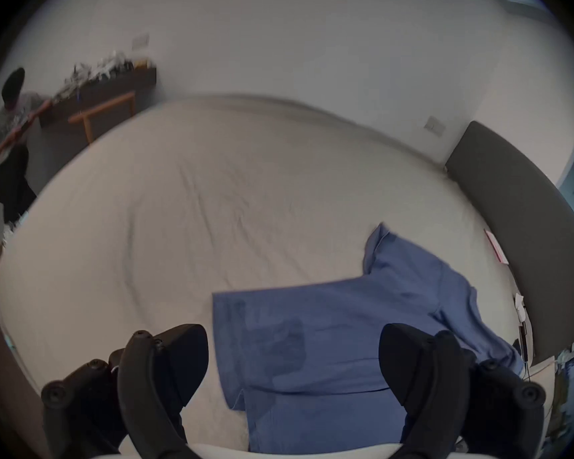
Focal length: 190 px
From the viewpoint of this photo, the point at <163, 339> is 2 in away.
Of the two, the point at <237, 133> and the point at <451, 284>, the one nearest the camera is the point at <451, 284>.
The distance from the point at <332, 242> to the point at <163, 339> is 12 in.
The camera sees the point at <403, 130> at a depth of 40 in.
The estimated depth of the point at <332, 242> from the camera is 13 in.
